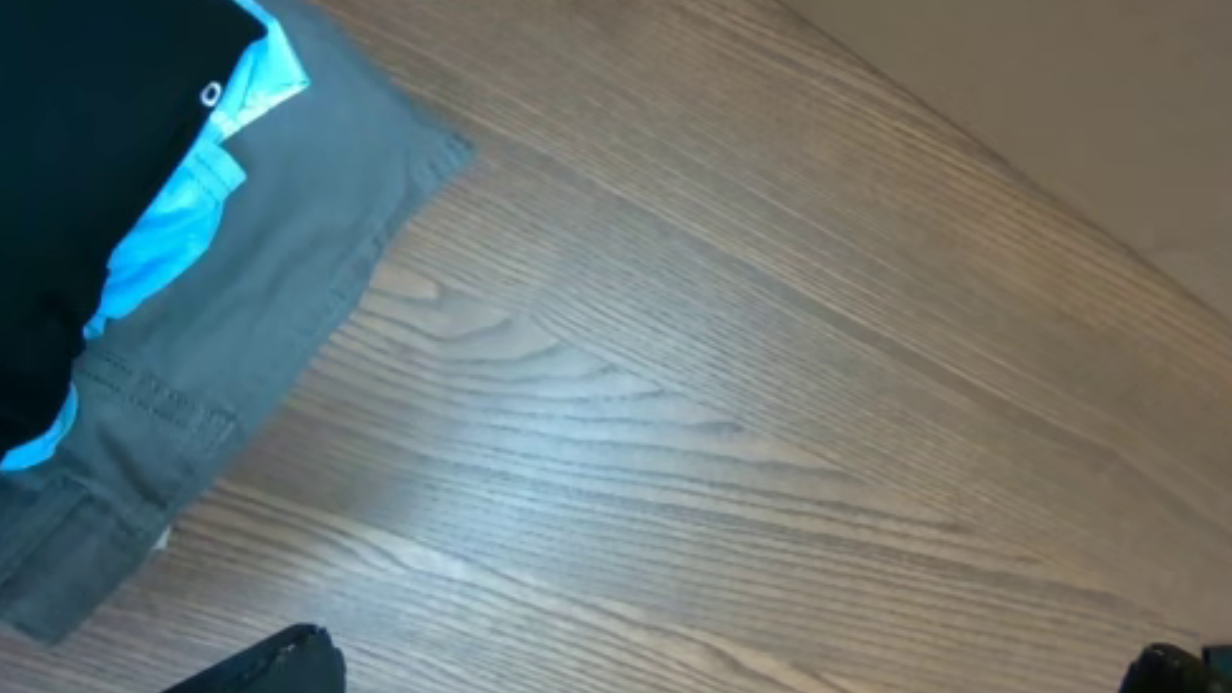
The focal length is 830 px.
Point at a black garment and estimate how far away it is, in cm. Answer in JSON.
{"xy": [84, 39], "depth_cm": 26.7}
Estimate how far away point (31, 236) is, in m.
0.25
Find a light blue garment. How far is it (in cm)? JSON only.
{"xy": [173, 231], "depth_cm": 31.0}
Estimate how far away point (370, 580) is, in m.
0.40
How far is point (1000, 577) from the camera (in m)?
0.57
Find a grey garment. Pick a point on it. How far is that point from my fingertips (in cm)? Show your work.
Where the fingertips would meet: at (728, 672), depth ≈ 9.5 cm
Grey garment: at (190, 367), depth ≈ 31.7 cm
Forward = object depth - fingertip depth = 31.7 - 9.5 = 22.2 cm
Right of the fingertips ≈ -21.1 cm
Down from the fingertips ≈ -3.9 cm
Total distance = sqrt(forward^2 + right^2 + down^2) = sqrt(22.2^2 + (-21.1)^2 + (-3.9)^2) = 30.9 cm
